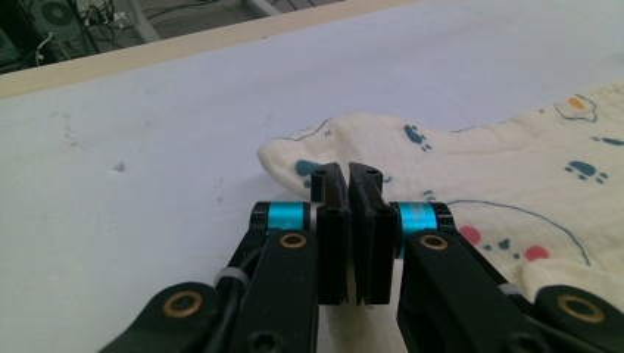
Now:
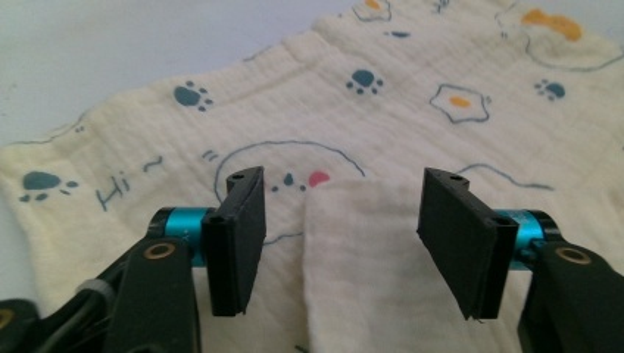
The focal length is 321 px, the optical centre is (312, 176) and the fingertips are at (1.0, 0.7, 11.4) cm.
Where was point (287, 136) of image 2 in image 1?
[508, 199]
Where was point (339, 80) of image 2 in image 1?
[555, 164]
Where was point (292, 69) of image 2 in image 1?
[501, 147]
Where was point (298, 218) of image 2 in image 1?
[514, 279]
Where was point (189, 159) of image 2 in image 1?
[412, 191]
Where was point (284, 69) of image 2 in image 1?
[494, 145]
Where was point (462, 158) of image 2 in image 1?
out of view
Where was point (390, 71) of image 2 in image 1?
[613, 169]
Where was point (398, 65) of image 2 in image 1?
[620, 166]
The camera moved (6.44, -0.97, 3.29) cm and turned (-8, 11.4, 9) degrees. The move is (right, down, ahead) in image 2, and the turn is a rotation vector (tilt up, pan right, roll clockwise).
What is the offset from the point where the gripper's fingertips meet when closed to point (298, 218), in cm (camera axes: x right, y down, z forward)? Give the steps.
Same point in image 1: (514, 279)
Lens distortion: small
Without the rotation = (514, 279) rotated by (8, -11.4, -9) degrees = (438, 200)
Shift in x = 438 − 298 = 140 px
Pixels from centre = 438 − 312 = 126 px
Depth = (focal length × move right − pixels from centre × move ahead) ÷ shift = (321 × 6.44 − 126 × 3.29) ÷ 140 = (2067.24 − 414.54) ÷ 140 = 1652.7 ÷ 140 = 11.8 cm
Right of the camera = (x − centre x) × depth ÷ focal length = (298 − 312) × 11.8 ÷ 321 = -0.5 cm
Down from the camera = (y − centre y) × depth ÷ focal length = (218 − 176) × 11.8 ÷ 321 = 1.5 cm
From the fingertips = (right, down, depth) − fingertips = (-0.5, 1.5, 11.8) − (1.0, 0.7, 11.4) = (-1.5, 0.8, 0.4) cm
If I closed now, would that point be between the fingertips? yes
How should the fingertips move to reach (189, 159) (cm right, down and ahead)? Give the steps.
Same point in image 1: (412, 191)
Lens distortion: small
Without the rotation = (412, 191) rotated by (8, -11.4, -9) degrees = (343, 136)
Shift in x = 343 − 189 = 154 px
Pixels from centre = 343 − 312 = 31 px
Depth = (focal length × move right − pixels from centre × move ahead) ÷ shift = (321 × 6.44 − 31 × 3.29) ÷ 154 = (2067.24 − 101.99) ÷ 154 = 1965.25 ÷ 154 = 12.8 cm
Right of the camera = (x − centre x) × depth ÷ focal length = (189 − 312) × 12.8 ÷ 321 = -4.9 cm
Down from the camera = (y − centre y) × depth ÷ focal length = (159 − 176) × 12.8 ÷ 321 = -0.7 cm
From the fingertips = (right, down, depth) − fingertips = (-4.9, -0.7, 12.8) − (1.0, 0.7, 11.4) = (-5.9, -1.4, 1.4) cm
If I closed now, would that point be between the fingertips? no
